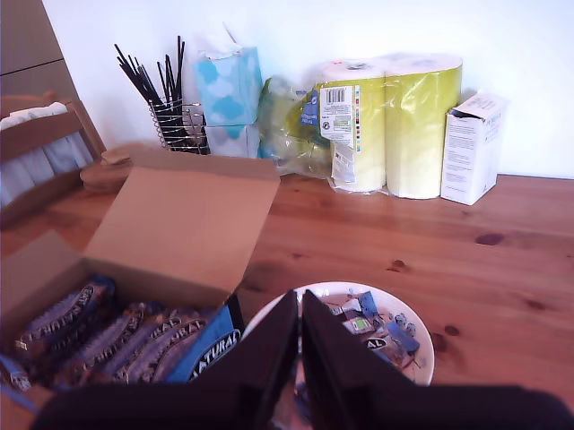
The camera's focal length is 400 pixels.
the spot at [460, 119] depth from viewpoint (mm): 609
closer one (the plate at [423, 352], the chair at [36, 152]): plate
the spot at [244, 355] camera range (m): 0.088
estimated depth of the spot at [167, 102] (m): 0.907
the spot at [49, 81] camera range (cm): 112.4
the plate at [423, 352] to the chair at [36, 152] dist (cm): 89.5
